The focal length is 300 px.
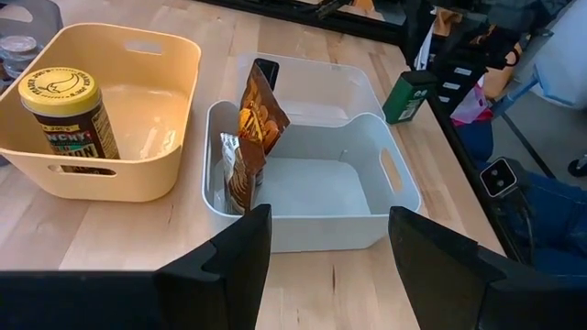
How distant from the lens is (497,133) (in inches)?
86.64

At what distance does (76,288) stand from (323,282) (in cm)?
27.6

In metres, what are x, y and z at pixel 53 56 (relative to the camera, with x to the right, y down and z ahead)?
(-0.246, -0.114, 0.298)

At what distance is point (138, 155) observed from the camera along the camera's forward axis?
32.9 cm

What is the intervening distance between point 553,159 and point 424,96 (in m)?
2.37

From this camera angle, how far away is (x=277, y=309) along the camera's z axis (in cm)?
26.3

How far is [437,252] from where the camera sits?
7.4cm

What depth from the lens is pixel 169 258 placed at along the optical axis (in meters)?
0.27

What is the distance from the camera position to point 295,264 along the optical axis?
293 millimetres

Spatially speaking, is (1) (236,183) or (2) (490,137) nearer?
(1) (236,183)

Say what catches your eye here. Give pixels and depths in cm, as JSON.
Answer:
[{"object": "little tilted", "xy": [409, 96], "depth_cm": 43.8}]

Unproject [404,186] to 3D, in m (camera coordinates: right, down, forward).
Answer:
(0.108, 0.018, 0.297)

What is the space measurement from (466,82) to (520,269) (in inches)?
33.35

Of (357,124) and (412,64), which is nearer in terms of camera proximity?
(357,124)

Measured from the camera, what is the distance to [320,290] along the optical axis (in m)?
0.28

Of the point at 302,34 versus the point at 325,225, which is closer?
the point at 325,225

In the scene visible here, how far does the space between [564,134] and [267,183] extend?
10.076 feet

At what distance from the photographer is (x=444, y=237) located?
7.7 centimetres
